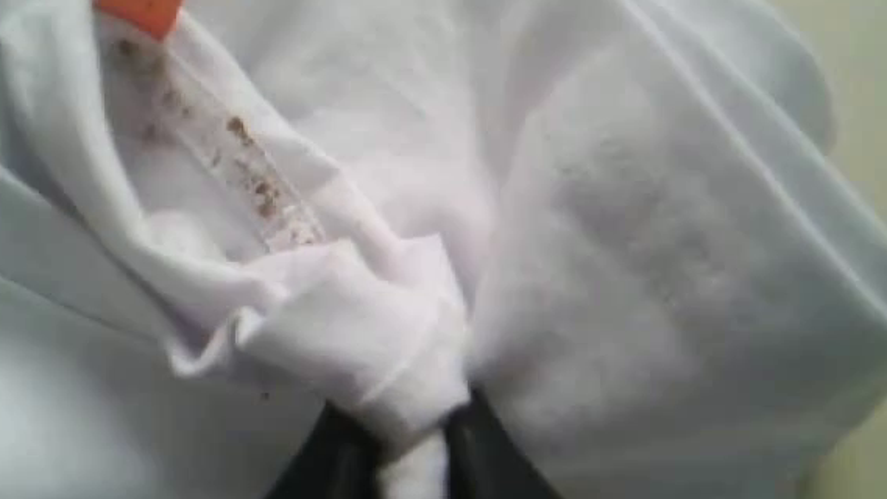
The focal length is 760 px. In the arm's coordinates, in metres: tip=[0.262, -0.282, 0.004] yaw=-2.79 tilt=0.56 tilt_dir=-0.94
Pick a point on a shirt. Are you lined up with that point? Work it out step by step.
Shirt: pixel (370, 326)
Where the gripper would land: (408, 450)
Error right in the picture: about -0.003 m
Error up in the picture: about 0.018 m
Picture right, in the arm's axes = (cos(yaw), sin(yaw)) = (cos(-2.79), sin(-2.79)) = (-0.939, -0.344)
Picture up, in the arm's axes = (-sin(yaw), cos(yaw)) = (0.344, -0.939)
Move = error right * picture right + error up * picture up = -0.003 * (-0.939, -0.344) + 0.018 * (0.344, -0.939) = (0.009, -0.016) m
Goal = tip + move = (0.262, -0.282) + (0.009, -0.016) = (0.271, -0.298) m
Length of the move = sqrt(0.009^2 + (-0.016)^2) = 0.018 m
Lined up (within 0.02 m)? 0.018 < 0.02, so yes
